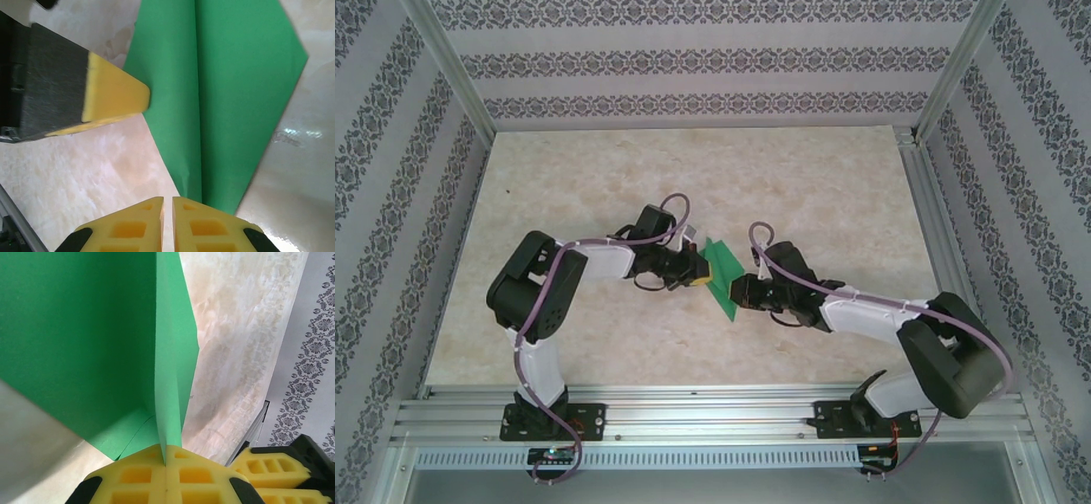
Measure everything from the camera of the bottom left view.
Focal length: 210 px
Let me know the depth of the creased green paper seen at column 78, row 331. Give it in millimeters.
72
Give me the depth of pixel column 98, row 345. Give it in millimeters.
81
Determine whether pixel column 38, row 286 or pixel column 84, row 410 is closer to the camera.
pixel column 38, row 286
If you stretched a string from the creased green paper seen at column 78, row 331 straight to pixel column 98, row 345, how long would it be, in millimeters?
10
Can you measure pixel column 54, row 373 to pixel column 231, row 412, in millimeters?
269
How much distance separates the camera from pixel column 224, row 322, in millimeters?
177
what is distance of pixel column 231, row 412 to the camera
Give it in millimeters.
298
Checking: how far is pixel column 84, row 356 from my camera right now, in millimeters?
77
